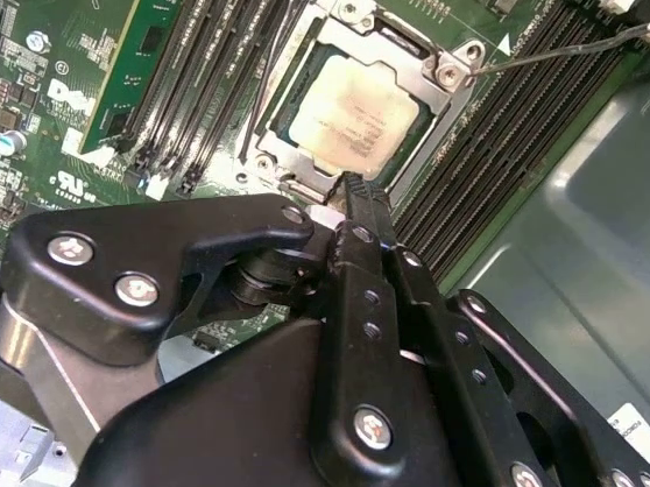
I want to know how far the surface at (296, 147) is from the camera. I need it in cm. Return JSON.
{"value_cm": 19.1}

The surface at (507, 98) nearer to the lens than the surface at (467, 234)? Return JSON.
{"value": true}

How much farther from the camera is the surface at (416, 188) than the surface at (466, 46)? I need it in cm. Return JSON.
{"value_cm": 2.8}

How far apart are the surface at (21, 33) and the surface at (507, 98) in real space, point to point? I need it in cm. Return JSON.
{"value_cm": 19.4}

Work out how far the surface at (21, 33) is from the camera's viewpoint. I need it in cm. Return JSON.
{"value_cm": 17.3}

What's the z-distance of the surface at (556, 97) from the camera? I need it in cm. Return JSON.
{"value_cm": 18.8}

